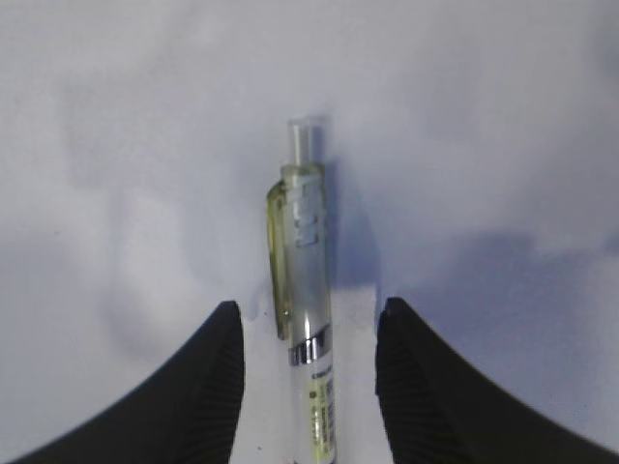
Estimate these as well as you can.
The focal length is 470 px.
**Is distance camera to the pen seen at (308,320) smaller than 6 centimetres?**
no

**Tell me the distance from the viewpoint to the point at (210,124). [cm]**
Estimated at 12.4 centimetres.

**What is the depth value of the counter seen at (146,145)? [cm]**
The depth is 12.9 centimetres.

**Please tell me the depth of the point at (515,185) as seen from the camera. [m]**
Depth: 0.114 metres.

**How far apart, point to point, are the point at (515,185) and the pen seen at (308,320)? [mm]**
Close to 61 millimetres.

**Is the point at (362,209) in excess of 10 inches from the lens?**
no

